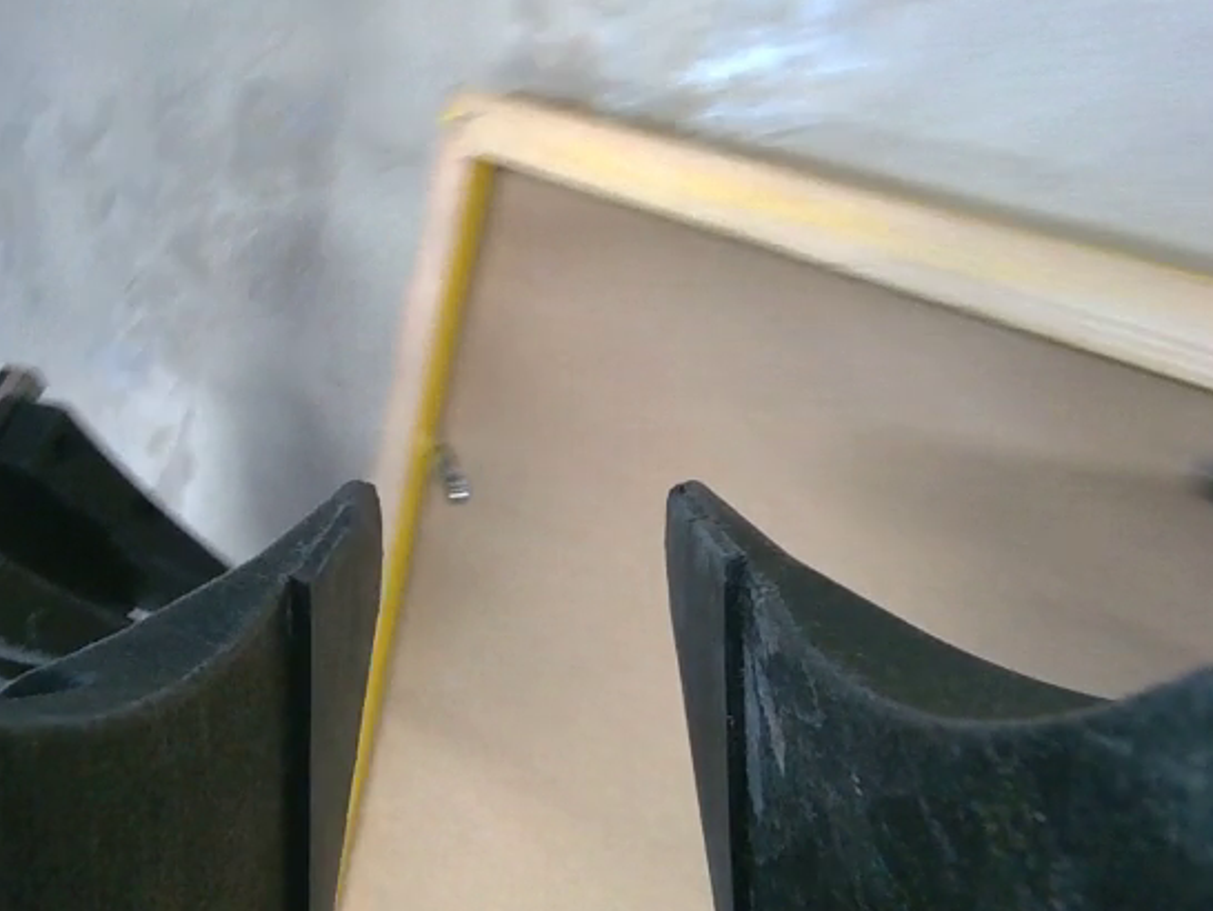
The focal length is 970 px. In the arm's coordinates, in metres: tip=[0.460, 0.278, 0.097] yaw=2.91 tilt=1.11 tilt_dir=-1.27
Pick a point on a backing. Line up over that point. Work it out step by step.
Backing: at (907, 523)
Going straight down, the gripper lands at: (785, 470)
Error right in the image ≈ 0.026 m
Error up in the image ≈ -0.009 m
Image right, in the arm's axes = (cos(yaw), sin(yaw)) = (cos(2.91), sin(2.91)) = (-0.973, 0.230)
Image up, in the arm's axes = (-sin(yaw), cos(yaw)) = (-0.230, -0.973)
Move = error right × image right + error up × image up = 0.026 × (-0.973, 0.230) + (-0.009) × (-0.230, -0.973) = (-0.023, 0.015) m
Target = tip + move = (0.460, 0.278) + (-0.023, 0.015) = (0.437, 0.293) m
Length of the move = √((-0.023)² + 0.015²) = 0.027 m
Lined up already (within 0.02 m)? 0.027 ≥ 0.02, so no
